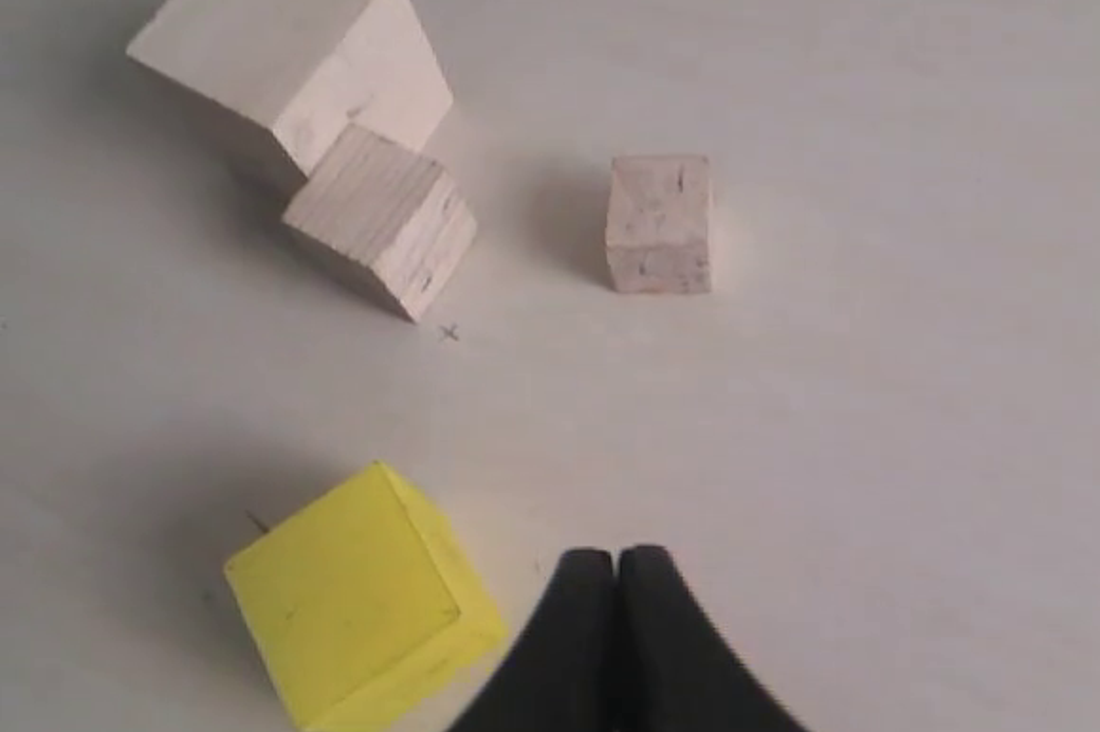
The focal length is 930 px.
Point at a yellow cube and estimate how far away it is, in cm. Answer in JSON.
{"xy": [361, 594], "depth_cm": 29.6}
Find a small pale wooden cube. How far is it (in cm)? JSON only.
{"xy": [659, 213], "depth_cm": 35.4}
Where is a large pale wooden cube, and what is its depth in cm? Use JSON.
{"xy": [293, 38], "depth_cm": 35.6}
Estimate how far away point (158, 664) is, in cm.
36.2
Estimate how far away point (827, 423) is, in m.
0.354
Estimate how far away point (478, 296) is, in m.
0.398
